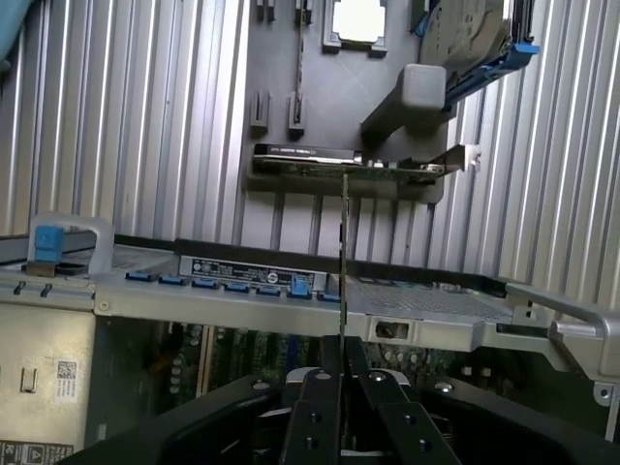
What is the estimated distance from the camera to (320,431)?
0.259 feet

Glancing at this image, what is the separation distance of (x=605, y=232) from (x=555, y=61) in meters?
0.195

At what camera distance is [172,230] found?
38.2 centimetres

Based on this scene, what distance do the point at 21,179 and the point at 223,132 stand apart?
0.199 meters

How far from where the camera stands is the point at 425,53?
0.360 meters

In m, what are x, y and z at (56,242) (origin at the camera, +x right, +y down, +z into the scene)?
(-0.146, 0.003, 0.219)

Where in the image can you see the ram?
(345, 251)

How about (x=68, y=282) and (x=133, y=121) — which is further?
(x=133, y=121)

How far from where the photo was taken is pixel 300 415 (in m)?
0.085

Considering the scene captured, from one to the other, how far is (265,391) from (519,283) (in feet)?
1.119

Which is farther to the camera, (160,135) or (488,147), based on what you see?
(488,147)

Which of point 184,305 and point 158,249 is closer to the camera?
point 184,305

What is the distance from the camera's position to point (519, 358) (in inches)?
13.74

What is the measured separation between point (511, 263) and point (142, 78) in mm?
426

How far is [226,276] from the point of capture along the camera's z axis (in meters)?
0.370

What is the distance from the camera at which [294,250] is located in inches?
15.43

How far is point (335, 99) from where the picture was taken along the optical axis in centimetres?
37.7

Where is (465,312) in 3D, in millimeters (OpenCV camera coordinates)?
(110, 53, 268)
